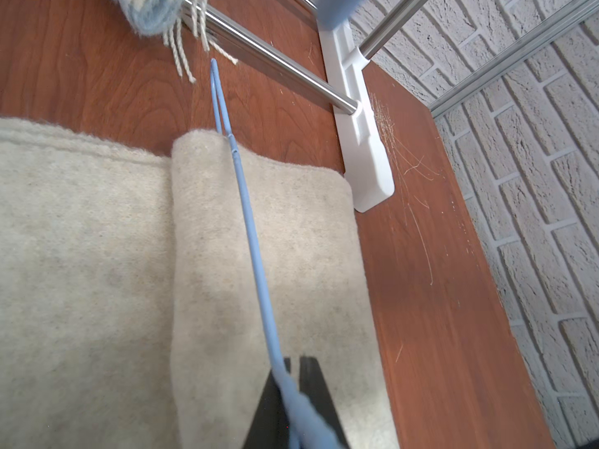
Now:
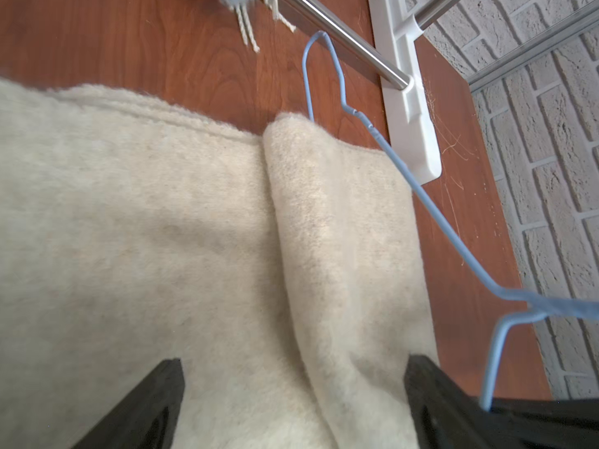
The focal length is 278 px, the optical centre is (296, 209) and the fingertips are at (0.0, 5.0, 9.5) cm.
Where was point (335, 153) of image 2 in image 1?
[252, 167]
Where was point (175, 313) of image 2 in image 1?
[45, 358]
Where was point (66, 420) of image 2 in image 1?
out of view
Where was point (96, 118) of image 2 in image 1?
out of view
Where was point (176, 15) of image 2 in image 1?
[101, 49]
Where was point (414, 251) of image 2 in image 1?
[349, 269]
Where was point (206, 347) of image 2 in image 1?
[85, 395]
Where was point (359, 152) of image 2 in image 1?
[285, 168]
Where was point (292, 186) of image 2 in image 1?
[186, 198]
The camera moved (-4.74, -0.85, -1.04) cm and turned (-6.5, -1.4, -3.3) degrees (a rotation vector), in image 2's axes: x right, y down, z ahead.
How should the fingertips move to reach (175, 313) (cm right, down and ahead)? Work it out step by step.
In image 1: (45, 358)
Lens distortion: small
Corrected for the turn = (45, 358) rotated by (6.5, 1.4, 3.3) degrees = (62, 304)
Parallax in x = 62 - 175 = -113 px
Pixels from centre = 62 - 296 = -234 px
Depth = (focal length * move right - pixels from centre * move ahead) / parallax = (278 * (-4.74) - (-234) * (-1.04)) / (-113) = (-1317.72 - 243.36) / (-113) = -1561.08 / (-113) = 13.8 cm
Right of the camera ~ -6.0 cm
Down from the camera ~ 4.8 cm
From the fingertips = (right, down, depth) - fingertips = (-6.0, 4.8, 13.8) - (0.0, 5.0, 9.5) = (-6.0, -0.2, 4.3) cm
Is that point where the fingertips would close? no
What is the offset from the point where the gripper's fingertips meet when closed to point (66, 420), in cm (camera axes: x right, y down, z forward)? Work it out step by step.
In image 1: out of view, so can't triangulate
Depth ~ 10.4 cm
Right of the camera ~ -8.6 cm
Down from the camera ~ 7.4 cm
From the fingertips = (right, down, depth) - fingertips = (-8.6, 7.4, 10.4) - (0.0, 5.0, 9.5) = (-8.6, 2.4, 0.9) cm
Is that point where the fingertips would close? no
